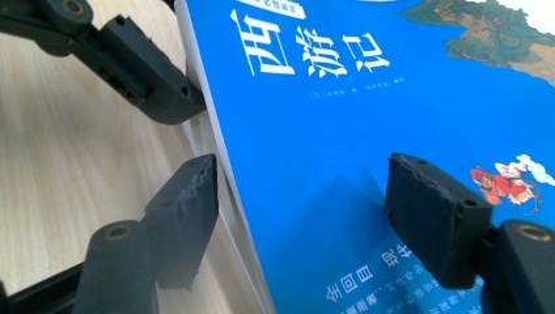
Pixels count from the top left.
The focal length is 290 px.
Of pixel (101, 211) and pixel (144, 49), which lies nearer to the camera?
pixel (144, 49)

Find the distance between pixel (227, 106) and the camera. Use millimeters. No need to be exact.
103 mm

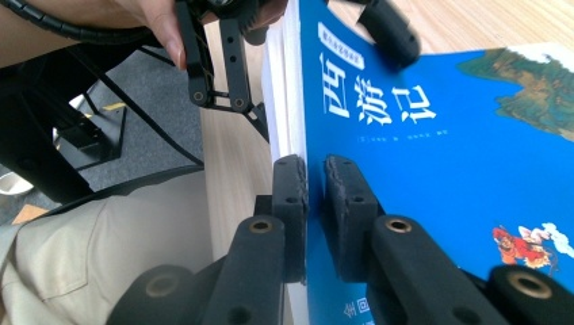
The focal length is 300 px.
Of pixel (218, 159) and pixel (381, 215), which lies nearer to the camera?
pixel (381, 215)

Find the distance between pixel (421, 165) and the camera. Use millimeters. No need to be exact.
210 mm

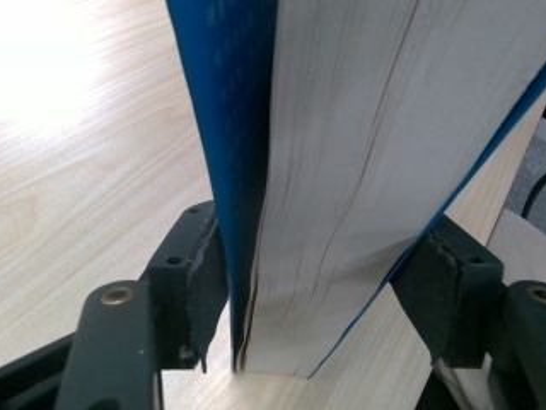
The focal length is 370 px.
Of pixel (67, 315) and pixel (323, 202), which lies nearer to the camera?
pixel (323, 202)

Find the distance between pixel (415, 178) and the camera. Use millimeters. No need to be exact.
63 mm

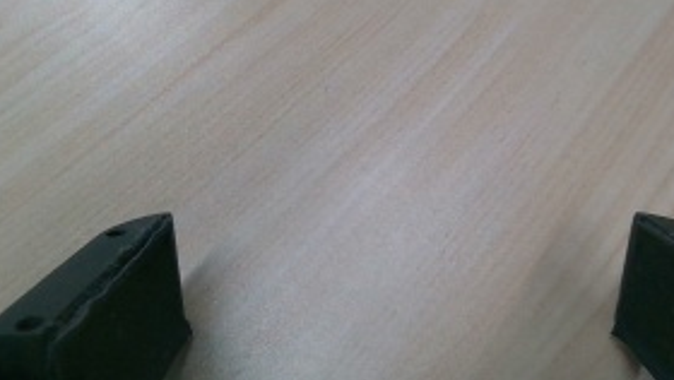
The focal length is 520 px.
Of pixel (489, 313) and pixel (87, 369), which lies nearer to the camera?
pixel (87, 369)

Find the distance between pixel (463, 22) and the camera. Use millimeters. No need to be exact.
144 mm

